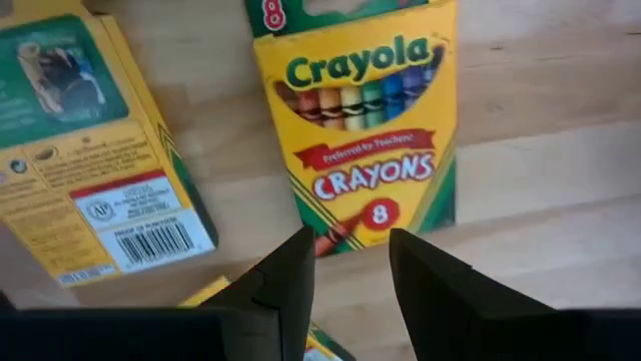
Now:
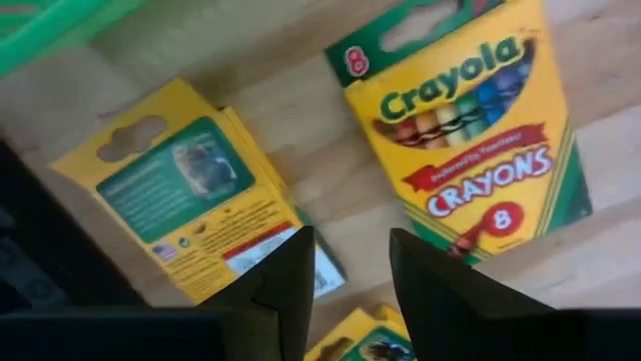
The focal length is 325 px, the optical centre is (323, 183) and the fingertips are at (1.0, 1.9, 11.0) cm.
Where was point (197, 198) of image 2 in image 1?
[46, 115]
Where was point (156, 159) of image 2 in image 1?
out of view
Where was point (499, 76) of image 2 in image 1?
[406, 74]
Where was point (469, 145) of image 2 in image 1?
[365, 134]
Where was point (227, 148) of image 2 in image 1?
[98, 65]
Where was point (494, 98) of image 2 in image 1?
[397, 94]
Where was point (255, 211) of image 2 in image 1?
[123, 148]
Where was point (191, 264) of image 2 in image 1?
[26, 195]
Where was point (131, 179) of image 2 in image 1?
out of view
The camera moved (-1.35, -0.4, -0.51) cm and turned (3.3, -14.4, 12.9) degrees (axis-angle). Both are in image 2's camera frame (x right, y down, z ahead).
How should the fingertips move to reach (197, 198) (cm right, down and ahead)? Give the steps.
Same point in image 1: (46, 115)
Lens distortion: small
With the camera's turn undone = (46, 115) rotated by (-3.3, 14.4, -12.9) degrees = (160, 188)
Disparity in x = 160 - 197 = -37 px
Pixels from centre = 160 - 323 = -163 px
Depth = (focal length * move right - pixels from centre * move ahead) / disparity = (325 * (-1.35) - (-163) * (-0.51)) / (-37) = (-438.75 - 83.13) / (-37) = -521.88 / (-37) = 14.1 cm
Right of the camera = (x - centre x) * depth / focal length = (197 - 323) * 14.1 / 325 = -5.5 cm
Down from the camera = (y - centre y) * depth / focal length = (198 - 183) * 14.1 / 325 = 0.7 cm
Offset = (right, down, depth) - fingertips = (-5.5, 0.7, 14.1) - (1.0, 1.9, 11.0) = (-6.5, -1.2, 3.1) cm
Would the fingertips close on that exact spot? no
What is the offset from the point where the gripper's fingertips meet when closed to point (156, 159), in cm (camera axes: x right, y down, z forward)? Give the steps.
Same point in image 1: out of view, so can't triangulate
Depth by eye ~ 12.6 cm
Right of the camera = (x - centre x) * depth / focal length = (156 - 323) * 12.6 / 325 = -6.5 cm
Down from the camera = (y - centre y) * depth / focal length = (159 - 183) * 12.6 / 325 = -0.9 cm
Offset = (right, down, depth) - fingertips = (-6.5, -0.9, 12.6) - (1.0, 1.9, 11.0) = (-7.5, -2.8, 1.6) cm
Would the fingertips close on that exact spot? no
